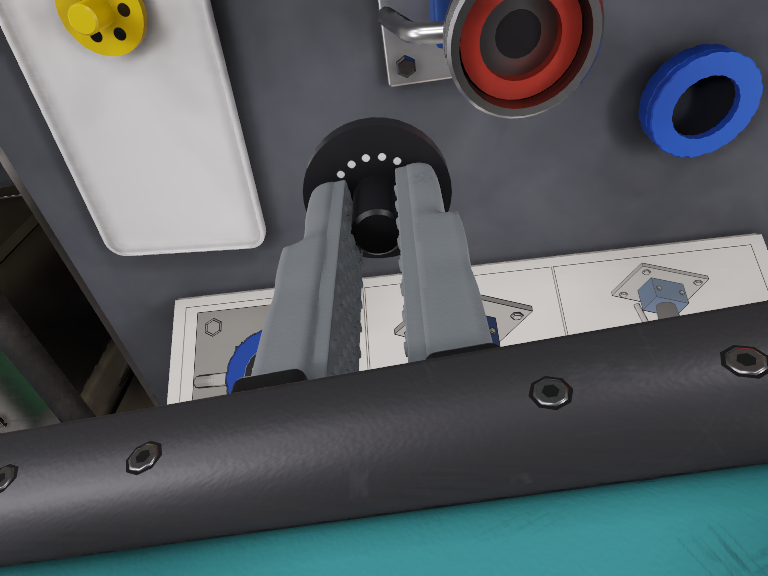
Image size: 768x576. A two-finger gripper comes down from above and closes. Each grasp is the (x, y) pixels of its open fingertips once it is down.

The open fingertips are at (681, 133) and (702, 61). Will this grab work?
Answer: No

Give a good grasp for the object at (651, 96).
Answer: [[640, 157], [754, 32]]

